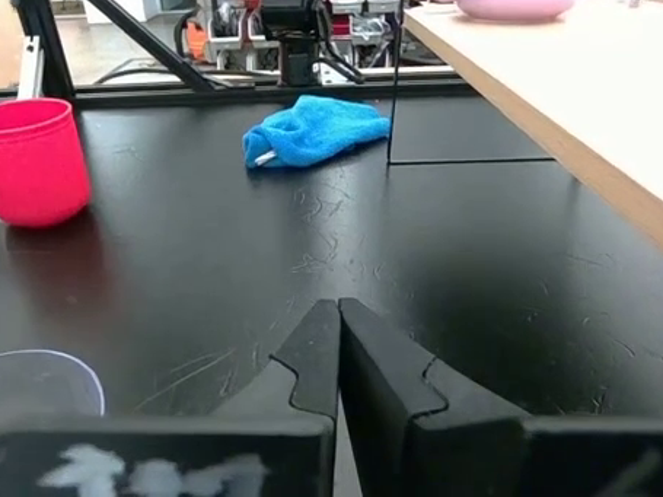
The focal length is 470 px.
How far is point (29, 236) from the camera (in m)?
0.398
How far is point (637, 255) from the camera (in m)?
0.338
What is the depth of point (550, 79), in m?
0.204
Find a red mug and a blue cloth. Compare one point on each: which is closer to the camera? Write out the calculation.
Red mug: at (13, 139), depth ≈ 35.5 cm
Blue cloth: at (324, 126), depth ≈ 52.6 cm
Compare the depths: 35.5 < 52.6
Closer: red mug
